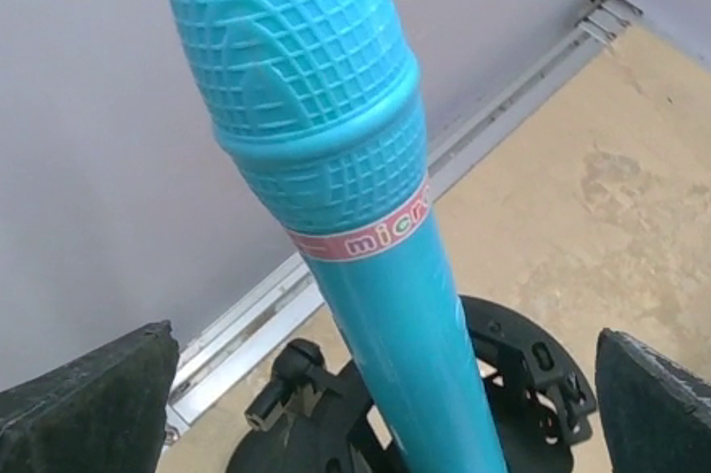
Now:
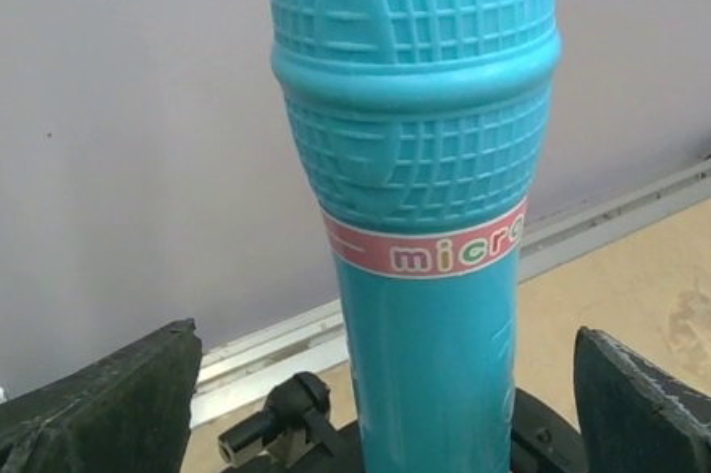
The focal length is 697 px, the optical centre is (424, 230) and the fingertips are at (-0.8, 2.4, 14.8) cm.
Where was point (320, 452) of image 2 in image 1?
[330, 396]
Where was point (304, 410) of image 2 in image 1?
[305, 369]
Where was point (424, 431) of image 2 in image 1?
[411, 357]
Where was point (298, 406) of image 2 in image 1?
[298, 367]
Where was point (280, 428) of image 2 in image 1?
[291, 389]
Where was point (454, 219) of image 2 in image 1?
[382, 210]
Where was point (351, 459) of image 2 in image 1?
[357, 392]
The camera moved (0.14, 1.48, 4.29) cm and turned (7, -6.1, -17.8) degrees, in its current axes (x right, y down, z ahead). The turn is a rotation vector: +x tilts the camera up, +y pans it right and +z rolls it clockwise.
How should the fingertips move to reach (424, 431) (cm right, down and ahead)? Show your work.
Same point in image 1: (411, 357)
Lens distortion: small, but the point shifts too little to triangulate reliably
Estimated depth ≈ 13.1 cm
Right of the camera = (x − centre x) × depth ÷ focal length = (424 − 424) × 13.1 ÷ 697 = 0.0 cm
Down from the camera = (y − centre y) × depth ÷ focal length = (431 − 230) × 13.1 ÷ 697 = 3.8 cm
Offset = (right, down, depth) − fingertips = (0.0, 3.8, 13.1) − (-0.8, 2.4, 14.8) = (0.8, 1.4, -1.7) cm
Between the fingers? yes
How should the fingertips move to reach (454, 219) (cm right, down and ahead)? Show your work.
Same point in image 1: (382, 210)
Lens distortion: small
Corrected for the turn = (382, 210) rotated by (-7, 6.1, 17.8) degrees = (450, 294)
Shift in y = 294 − 219 = 75 px
Pixels from centre = 294 − 230 = 64 px
Depth = (focal length × move down − pixels from centre × move ahead) ÷ shift = (697 × 1.48 − 64 × 4.29) ÷ 75 = (1031.56 − 274.56) ÷ 75 = 757 ÷ 75 = 10.1 cm
Right of the camera = (x − centre x) × depth ÷ focal length = (454 − 424) × 10.1 ÷ 697 = 0.4 cm
Down from the camera = (y − centre y) × depth ÷ focal length = (219 − 230) × 10.1 ÷ 697 = -0.2 cm
Offset = (right, down, depth) − fingertips = (0.4, -0.2, 10.1) − (-0.8, 2.4, 14.8) = (1.2, -2.6, -4.7) cm
Between the fingers? no
